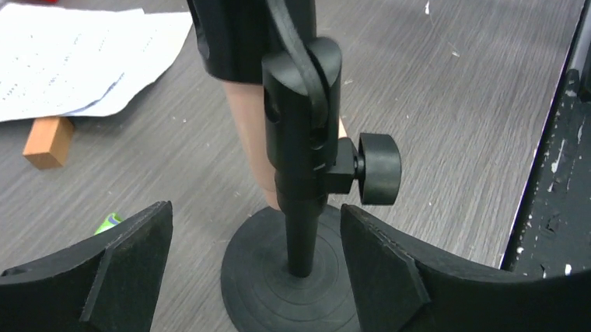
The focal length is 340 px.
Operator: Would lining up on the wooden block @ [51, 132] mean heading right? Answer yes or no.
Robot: No.
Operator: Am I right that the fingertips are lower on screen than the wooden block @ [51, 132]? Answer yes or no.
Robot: Yes.
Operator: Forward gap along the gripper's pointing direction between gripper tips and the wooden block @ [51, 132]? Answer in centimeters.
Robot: 14.2 cm.
